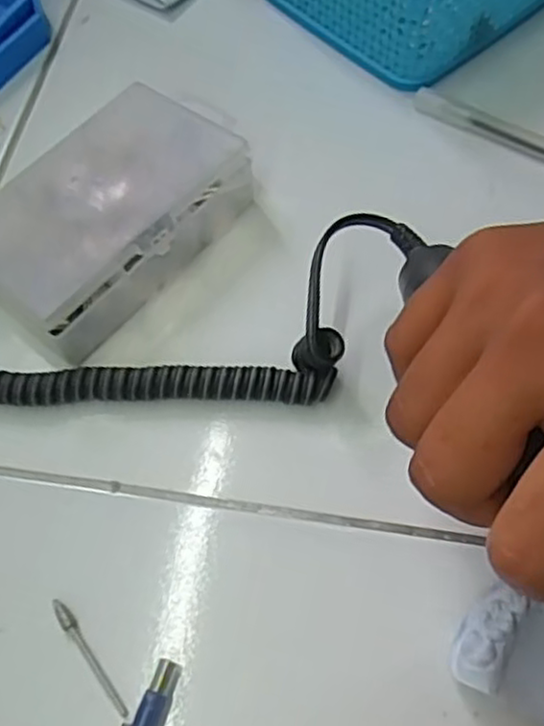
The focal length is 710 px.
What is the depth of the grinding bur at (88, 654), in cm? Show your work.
Opposite edges: (54, 599), (125, 721)
Actual span: about 4.8 cm
Span in pixels = sqrt((125 - 54)^2 + (721 - 599)^2) = 141 px
Depth = focal length * actual span / span in pixels = 710 * 4.8 / 141 = 24.2 cm
